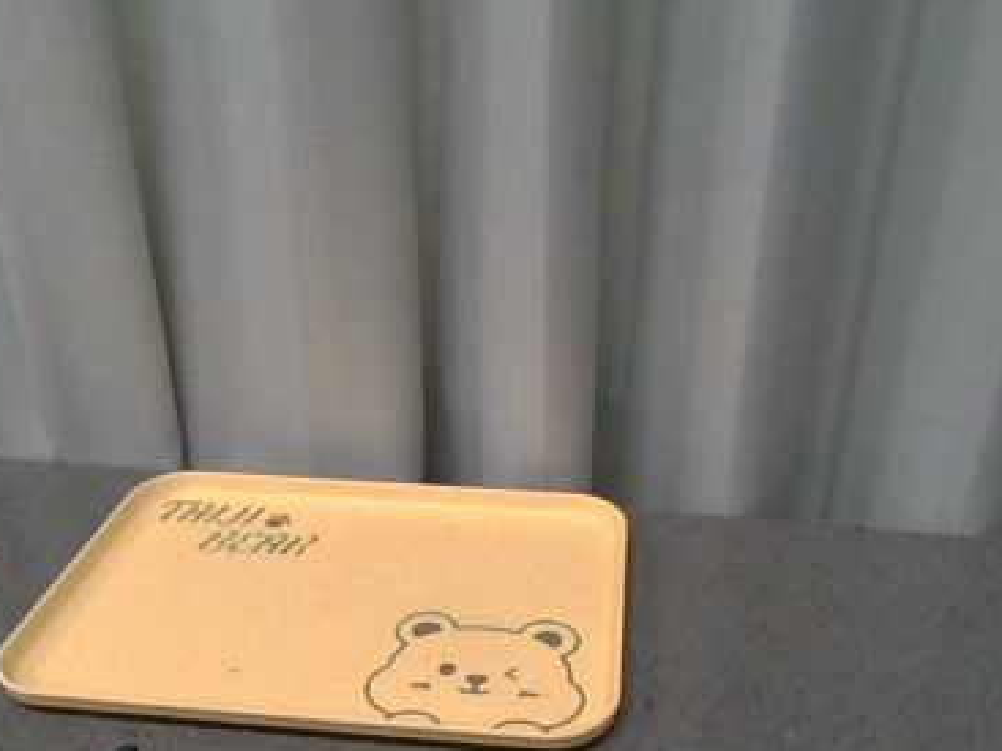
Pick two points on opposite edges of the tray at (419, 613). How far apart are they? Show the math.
Physical span ≈ 31.1 cm
Edges: (46, 590), (621, 624)
Span in the image = √((621 − 46)² + (624 − 590)²) = 576 px
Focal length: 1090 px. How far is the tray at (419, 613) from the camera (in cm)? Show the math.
Distance = focal length × physical span ÷ span in the image = 1090 × 31.1 ÷ 576 = 58.9 cm
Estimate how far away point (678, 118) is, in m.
0.603
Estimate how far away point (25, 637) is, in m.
0.557
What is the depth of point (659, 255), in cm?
64.3
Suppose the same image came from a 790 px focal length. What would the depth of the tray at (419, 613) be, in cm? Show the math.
Distance = focal length × physical span ÷ span in the image = 790 × 31.1 ÷ 576 = 42.7 cm
